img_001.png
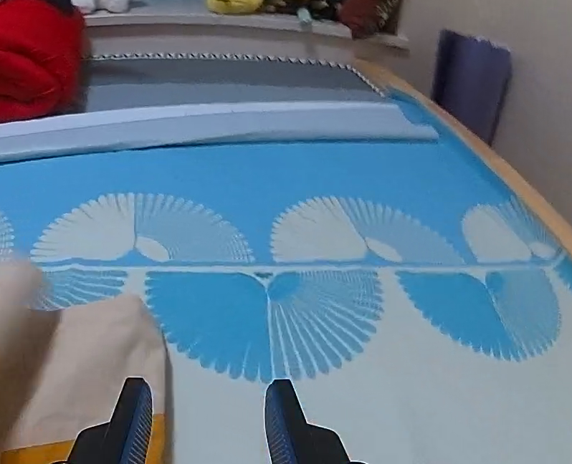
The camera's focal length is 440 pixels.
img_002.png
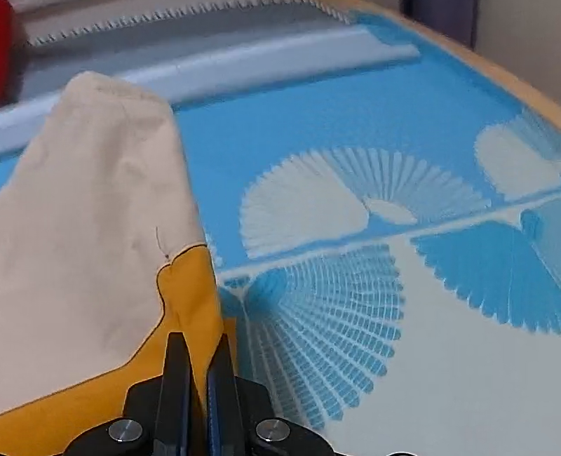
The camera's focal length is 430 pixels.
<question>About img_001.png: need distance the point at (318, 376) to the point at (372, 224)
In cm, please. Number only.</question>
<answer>28.4</answer>
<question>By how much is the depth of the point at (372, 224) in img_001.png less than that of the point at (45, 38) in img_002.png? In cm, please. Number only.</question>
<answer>34.2</answer>
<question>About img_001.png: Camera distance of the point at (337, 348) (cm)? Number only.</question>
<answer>42.8</answer>
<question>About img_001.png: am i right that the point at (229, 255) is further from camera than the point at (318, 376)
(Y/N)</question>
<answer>Y</answer>
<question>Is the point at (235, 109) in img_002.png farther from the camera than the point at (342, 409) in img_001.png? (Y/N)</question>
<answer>Y</answer>
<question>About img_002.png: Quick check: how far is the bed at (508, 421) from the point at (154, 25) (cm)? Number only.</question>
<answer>108.7</answer>
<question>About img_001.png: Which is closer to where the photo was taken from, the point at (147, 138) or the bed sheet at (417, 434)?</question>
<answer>bed sheet at (417, 434)</answer>
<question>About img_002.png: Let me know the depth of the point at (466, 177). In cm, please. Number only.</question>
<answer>47.7</answer>
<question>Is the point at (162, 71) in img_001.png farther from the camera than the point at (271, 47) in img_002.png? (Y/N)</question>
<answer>Y</answer>
